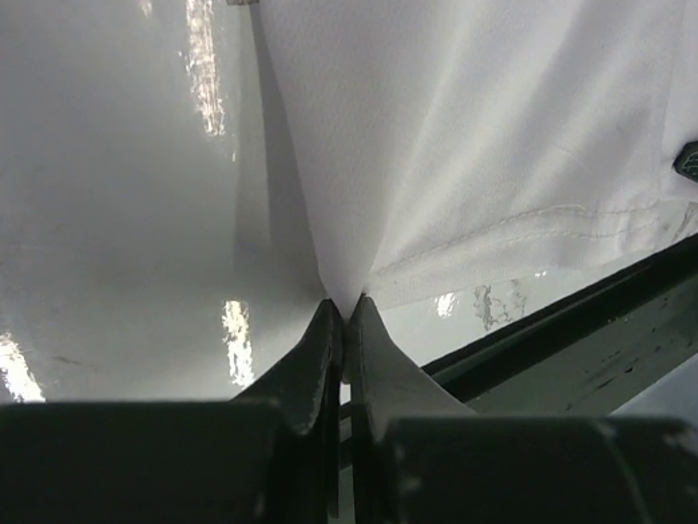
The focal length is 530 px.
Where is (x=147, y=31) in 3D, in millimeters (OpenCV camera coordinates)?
(-35, -41, 91)

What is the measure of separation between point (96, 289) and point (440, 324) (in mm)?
123

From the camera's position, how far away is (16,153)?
0.090 m

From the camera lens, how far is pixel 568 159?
0.182 m

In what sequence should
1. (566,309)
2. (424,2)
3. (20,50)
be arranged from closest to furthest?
(20,50), (424,2), (566,309)

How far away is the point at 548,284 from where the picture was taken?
22.8 cm

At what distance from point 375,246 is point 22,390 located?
3.59 inches

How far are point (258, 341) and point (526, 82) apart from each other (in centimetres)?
10.8

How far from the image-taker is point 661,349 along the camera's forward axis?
0.368 meters

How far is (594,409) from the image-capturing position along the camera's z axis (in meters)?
0.352

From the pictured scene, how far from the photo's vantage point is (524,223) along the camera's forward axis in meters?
0.187

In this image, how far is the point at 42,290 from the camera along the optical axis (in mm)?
106

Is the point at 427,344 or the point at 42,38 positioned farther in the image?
the point at 427,344

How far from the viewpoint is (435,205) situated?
156mm

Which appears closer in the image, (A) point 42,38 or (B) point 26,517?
(B) point 26,517

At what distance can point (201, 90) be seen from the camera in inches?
4.00

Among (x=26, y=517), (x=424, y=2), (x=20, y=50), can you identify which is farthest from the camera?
(x=424, y=2)

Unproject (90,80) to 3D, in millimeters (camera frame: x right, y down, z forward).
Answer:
(-45, -32, 90)

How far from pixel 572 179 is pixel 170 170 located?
0.471ft

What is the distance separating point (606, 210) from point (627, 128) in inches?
1.37

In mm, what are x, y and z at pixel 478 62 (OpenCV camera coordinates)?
(34, -53, 136)

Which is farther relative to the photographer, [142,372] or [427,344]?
[427,344]

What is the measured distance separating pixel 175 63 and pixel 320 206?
49mm
